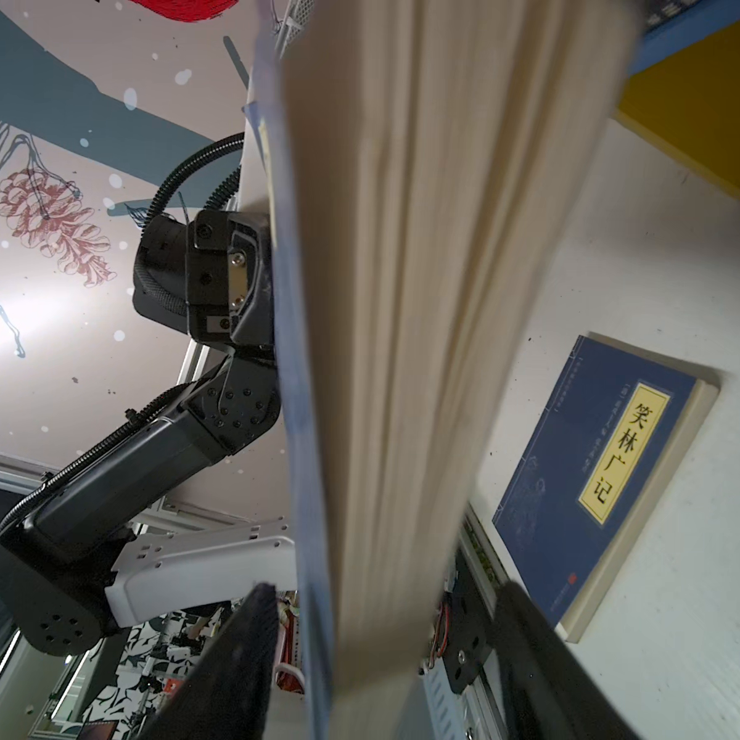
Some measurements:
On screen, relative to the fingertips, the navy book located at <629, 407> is higher.
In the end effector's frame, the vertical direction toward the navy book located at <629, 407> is down.
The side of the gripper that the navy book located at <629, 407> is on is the right.
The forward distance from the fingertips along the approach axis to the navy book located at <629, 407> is 18.6 centimetres.
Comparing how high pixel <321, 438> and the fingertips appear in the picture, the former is higher.
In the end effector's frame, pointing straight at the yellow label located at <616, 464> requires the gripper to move down.
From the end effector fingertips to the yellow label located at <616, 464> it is 25.2 centimetres.
